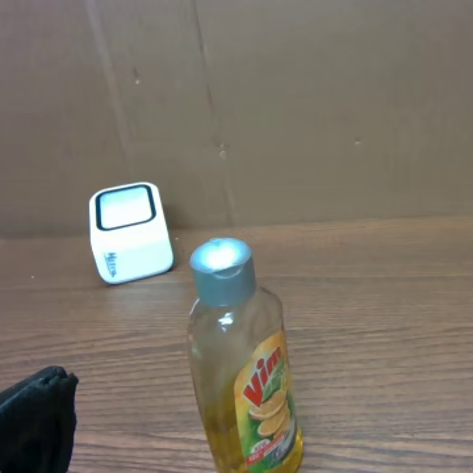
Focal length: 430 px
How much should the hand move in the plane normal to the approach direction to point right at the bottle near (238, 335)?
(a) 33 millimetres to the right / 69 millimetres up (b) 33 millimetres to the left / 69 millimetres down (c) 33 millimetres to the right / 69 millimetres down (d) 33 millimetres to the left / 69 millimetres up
b
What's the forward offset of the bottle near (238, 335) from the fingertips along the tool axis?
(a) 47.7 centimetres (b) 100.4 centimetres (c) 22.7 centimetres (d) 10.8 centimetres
d
